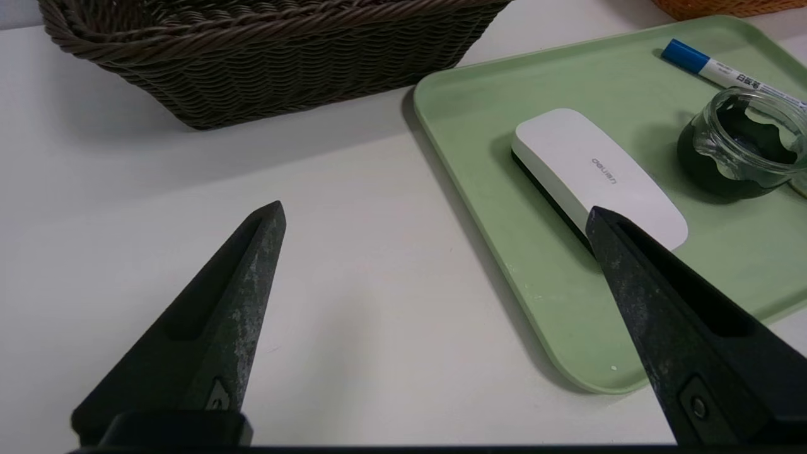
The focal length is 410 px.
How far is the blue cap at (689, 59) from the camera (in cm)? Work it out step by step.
True span ≈ 3.7 cm
Edges: (666, 47), (703, 66)
Span in the image = √((703 − 666)² + (66 − 47)²) = 42 px
Depth = focal length × true span / span in the image = 410 × 3.7 / 42 = 36.1 cm
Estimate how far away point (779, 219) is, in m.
0.302
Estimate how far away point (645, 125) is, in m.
0.342
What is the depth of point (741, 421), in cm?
6.6
